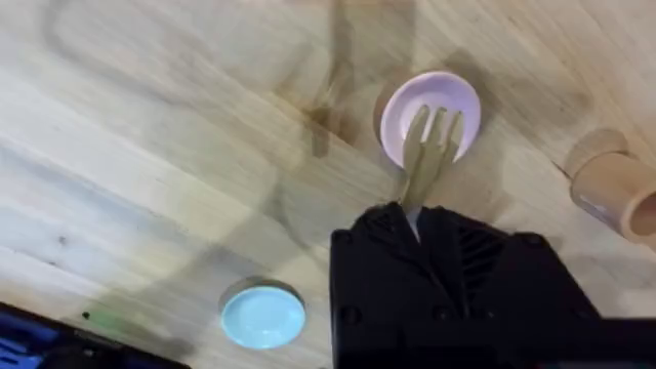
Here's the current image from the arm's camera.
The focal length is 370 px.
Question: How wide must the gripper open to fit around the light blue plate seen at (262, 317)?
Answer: about 79 mm

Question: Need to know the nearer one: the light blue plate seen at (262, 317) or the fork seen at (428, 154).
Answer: the fork

